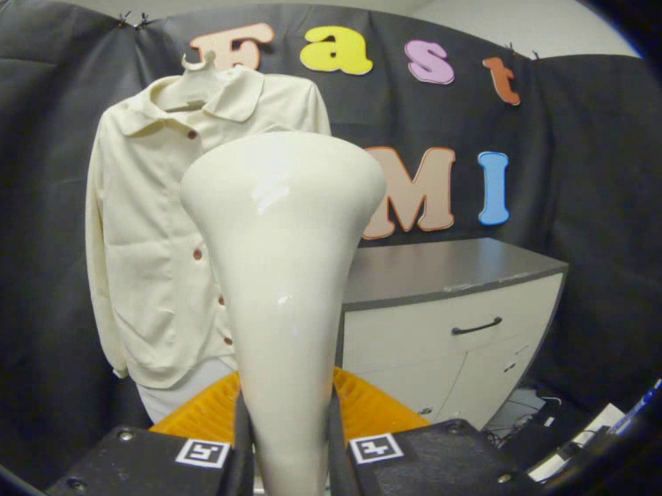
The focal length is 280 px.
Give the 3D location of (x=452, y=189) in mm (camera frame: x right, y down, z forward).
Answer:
(408, -216, 864)

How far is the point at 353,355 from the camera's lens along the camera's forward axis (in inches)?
16.02

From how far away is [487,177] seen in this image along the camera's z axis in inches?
34.17

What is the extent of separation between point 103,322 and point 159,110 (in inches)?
16.40

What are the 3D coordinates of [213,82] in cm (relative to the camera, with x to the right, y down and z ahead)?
(-17.0, -29.4, 33.6)

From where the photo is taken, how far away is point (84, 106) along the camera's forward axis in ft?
1.466

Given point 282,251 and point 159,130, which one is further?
point 159,130

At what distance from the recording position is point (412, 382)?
445 millimetres

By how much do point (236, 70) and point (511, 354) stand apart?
82.0cm

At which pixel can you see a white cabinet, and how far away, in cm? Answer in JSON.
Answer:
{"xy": [462, 333], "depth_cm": 41.2}

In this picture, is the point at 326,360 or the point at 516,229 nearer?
the point at 326,360

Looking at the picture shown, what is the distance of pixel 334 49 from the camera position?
0.687 meters

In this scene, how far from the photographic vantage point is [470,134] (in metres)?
0.821

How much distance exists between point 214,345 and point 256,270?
1.205ft

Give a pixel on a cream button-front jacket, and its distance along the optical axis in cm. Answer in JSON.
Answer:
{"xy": [162, 227], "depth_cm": 35.7}

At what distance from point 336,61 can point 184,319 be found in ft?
2.926

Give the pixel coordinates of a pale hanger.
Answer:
(193,82)

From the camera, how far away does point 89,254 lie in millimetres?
342

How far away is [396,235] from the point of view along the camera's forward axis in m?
0.875

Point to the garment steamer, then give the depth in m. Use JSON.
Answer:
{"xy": [281, 271], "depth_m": 0.095}

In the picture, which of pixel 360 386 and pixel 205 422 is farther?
pixel 360 386
